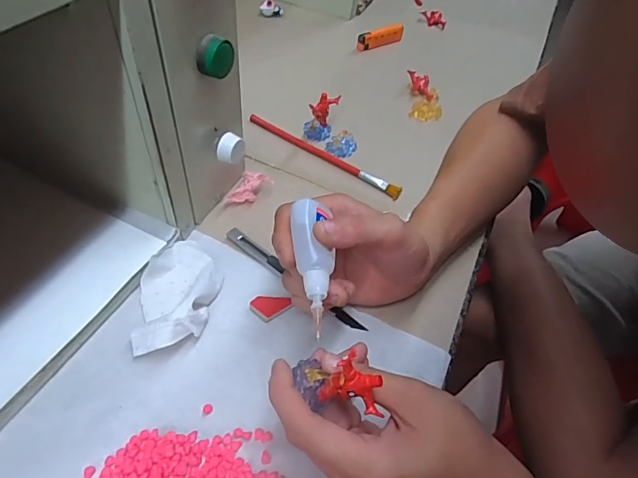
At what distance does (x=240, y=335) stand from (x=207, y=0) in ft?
0.79

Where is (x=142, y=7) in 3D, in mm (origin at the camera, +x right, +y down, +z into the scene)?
(-102, -133, 254)

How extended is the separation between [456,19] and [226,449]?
0.72 m

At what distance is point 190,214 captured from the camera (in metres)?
0.39

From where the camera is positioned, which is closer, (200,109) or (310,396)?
(310,396)

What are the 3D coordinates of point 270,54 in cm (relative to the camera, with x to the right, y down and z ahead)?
(-7.2, -27.1, 64.9)

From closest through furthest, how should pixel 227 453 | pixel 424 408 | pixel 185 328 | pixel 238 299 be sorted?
pixel 424 408
pixel 227 453
pixel 185 328
pixel 238 299

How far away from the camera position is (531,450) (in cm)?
46.0

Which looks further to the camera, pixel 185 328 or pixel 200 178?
pixel 200 178

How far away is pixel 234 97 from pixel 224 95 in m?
0.02

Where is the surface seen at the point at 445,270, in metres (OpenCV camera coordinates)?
(0.115, 0.028, 0.399)

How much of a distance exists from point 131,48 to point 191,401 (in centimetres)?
23.0

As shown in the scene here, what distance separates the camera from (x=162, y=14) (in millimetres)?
269

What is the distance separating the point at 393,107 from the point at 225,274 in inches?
12.97

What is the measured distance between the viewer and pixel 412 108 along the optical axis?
21.88 inches

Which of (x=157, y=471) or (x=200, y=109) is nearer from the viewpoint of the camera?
(x=157, y=471)

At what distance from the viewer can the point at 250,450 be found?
0.29 m

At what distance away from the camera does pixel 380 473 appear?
0.22m

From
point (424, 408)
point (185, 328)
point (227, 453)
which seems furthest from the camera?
point (185, 328)

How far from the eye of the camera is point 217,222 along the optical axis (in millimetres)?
414

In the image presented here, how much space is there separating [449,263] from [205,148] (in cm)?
23.8

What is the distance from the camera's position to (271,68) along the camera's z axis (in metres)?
0.63

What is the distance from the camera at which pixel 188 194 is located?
0.37 metres
